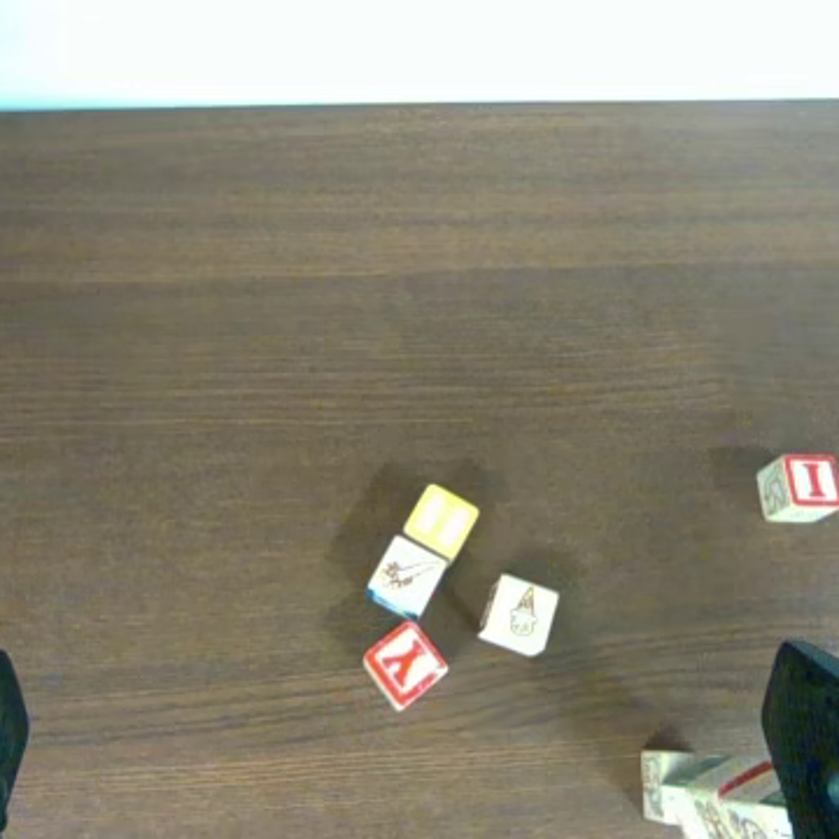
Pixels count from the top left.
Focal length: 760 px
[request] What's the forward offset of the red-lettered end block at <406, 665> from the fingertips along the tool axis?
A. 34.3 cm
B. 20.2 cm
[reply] B
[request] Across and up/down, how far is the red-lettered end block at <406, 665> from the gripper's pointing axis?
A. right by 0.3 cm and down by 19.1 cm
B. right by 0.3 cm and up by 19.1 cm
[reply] A
